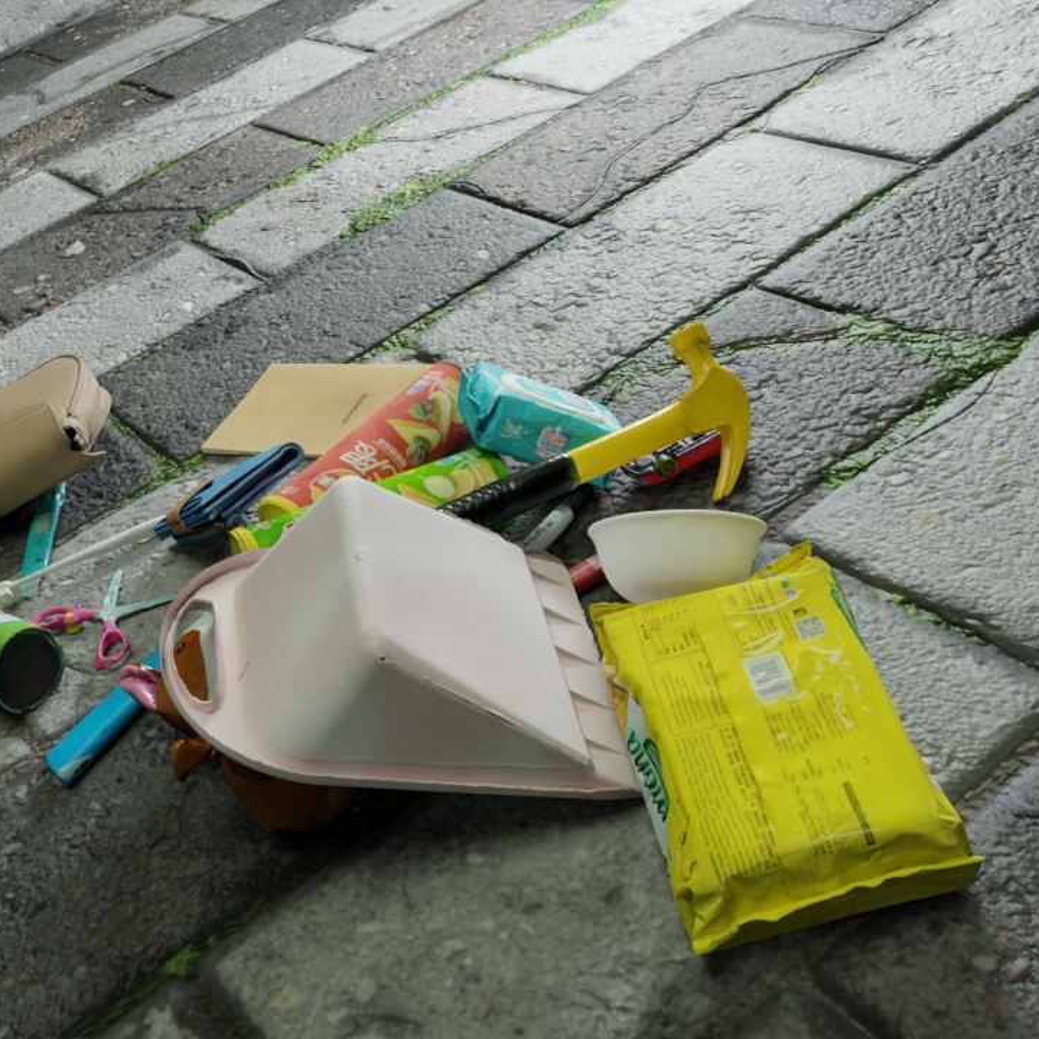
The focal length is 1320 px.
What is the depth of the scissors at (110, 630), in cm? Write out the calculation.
Opposite edges: (162, 596), (101, 670)
Physical size across the line of sight ≈ 8.0 cm
Size in pixels = √((162 - 101)² + (670 - 596)²) = 96 px
Distance = focal length × physical size / size in pixels = 1320 × 8.0 / 96 = 110.0 cm
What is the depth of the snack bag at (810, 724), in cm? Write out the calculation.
Opposite edges: (794, 547), (904, 902)
Physical size across the line of sight ≈ 21.3 cm
Size in pixels = √((904 - 794)² + (902 - 547)²) = 372 px
Distance = focal length × physical size / size in pixels = 1320 × 21.3 / 372 = 75.6 cm
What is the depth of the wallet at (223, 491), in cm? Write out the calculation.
Opposite edges: (158, 536), (303, 449)
Physical size across the line of sight ≈ 14.3 cm
Size in pixels = √((303 - 158)² + (536 - 449)²) = 169 px
Distance = focal length × physical size / size in pixels = 1320 × 14.3 / 169 = 111.7 cm
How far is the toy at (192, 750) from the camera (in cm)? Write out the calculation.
Opposite edges: (142, 667), (303, 831)
Physical size across the line of sight ≈ 15.5 cm
Size in pixels = √((303 - 142)² + (831 - 667)²) = 230 px
Distance = focal length × physical size / size in pixels = 1320 × 15.5 / 230 = 89.0 cm
